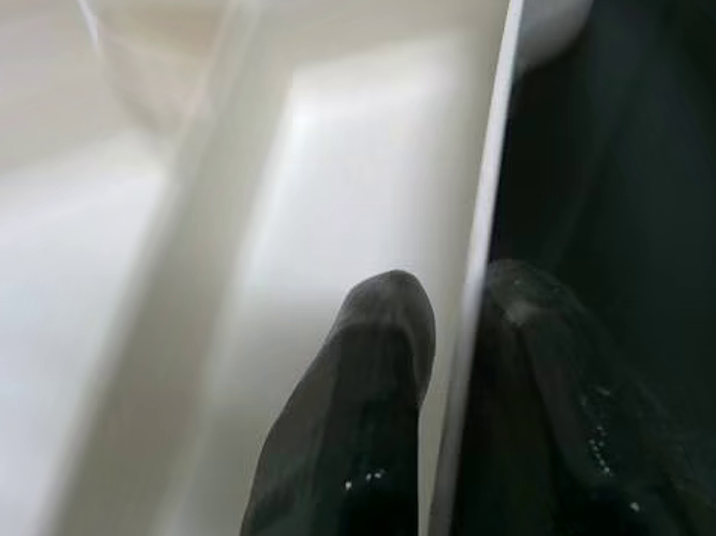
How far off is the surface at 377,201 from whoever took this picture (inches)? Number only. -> 6.7
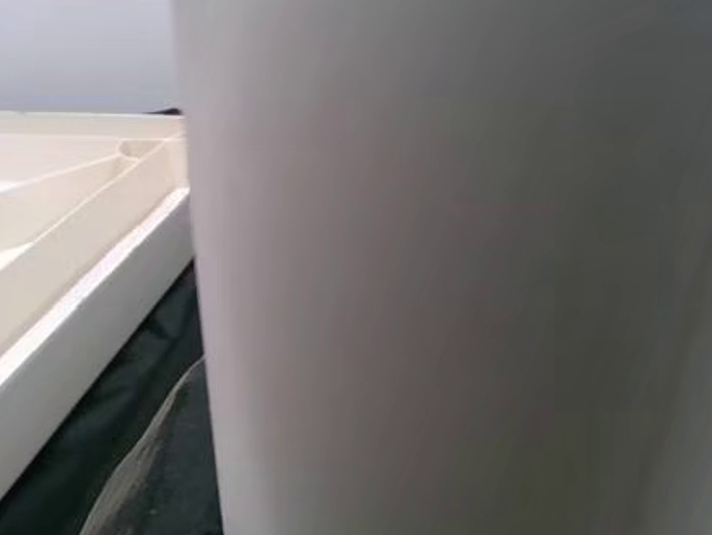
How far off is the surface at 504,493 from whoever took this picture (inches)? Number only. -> 2.2
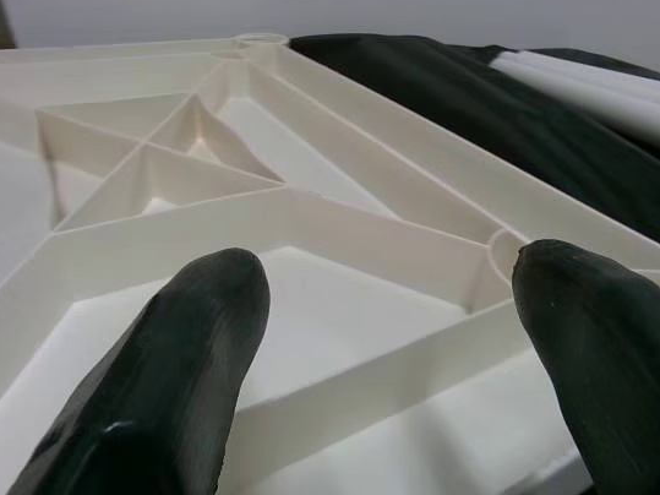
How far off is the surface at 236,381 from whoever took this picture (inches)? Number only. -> 3.3
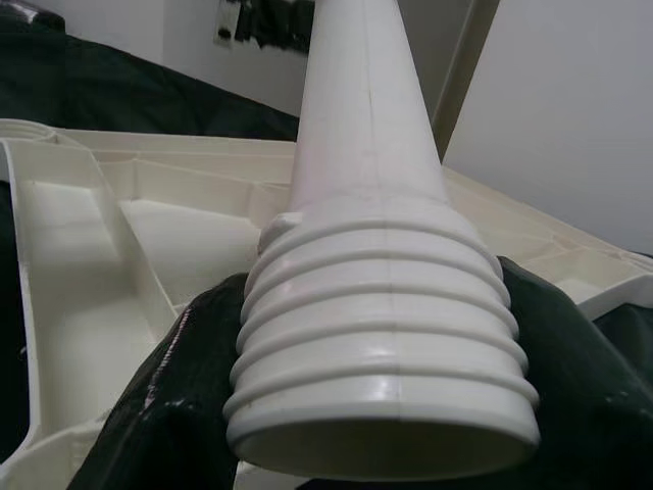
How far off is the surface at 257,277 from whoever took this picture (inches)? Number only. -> 2.7
